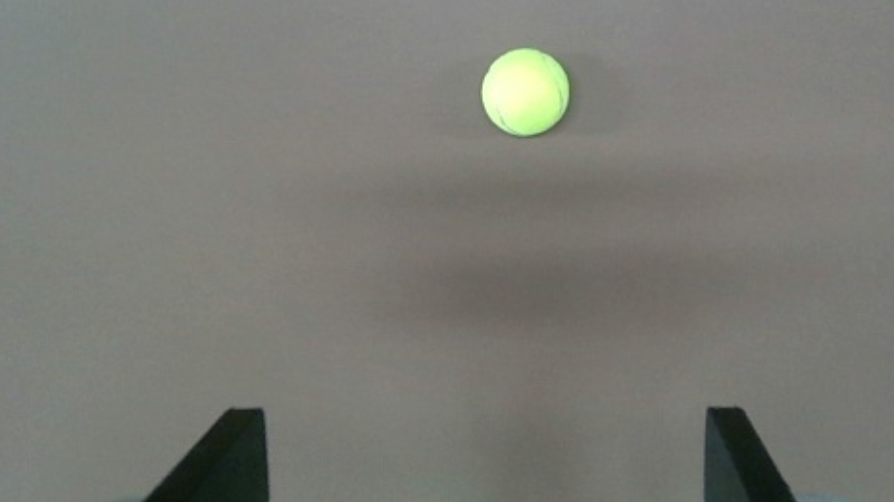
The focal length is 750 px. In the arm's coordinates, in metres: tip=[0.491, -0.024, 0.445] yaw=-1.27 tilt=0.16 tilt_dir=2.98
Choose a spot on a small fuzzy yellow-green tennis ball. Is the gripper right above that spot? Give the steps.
Small fuzzy yellow-green tennis ball: at (523, 93)
Going straight down, the gripper lands at: (562, 97)
Offset right in the image ≈ -0.029 m
Offset up in the image ≈ 0.005 m
Image right, in the arm's axes = (cos(yaw), sin(yaw)) = (cos(-1.27), sin(-1.27)) = (0.296, -0.955)
Image up, in the arm's axes = (-sin(yaw), cos(yaw)) = (0.955, 0.296)
Move = offset right * image right + offset up * image up = -0.029 * (0.296, -0.955) + 0.005 * (0.955, 0.296) = (-0.004, 0.029) m
Target = tip + move = (0.491, -0.024) + (-0.004, 0.029) = (0.487, 0.005) m
Length of the move = sqrt((-0.004)^2 + 0.029^2) = 0.029 m
Lined up (within 0.02 m)? 0.029 >= 0.02, so no
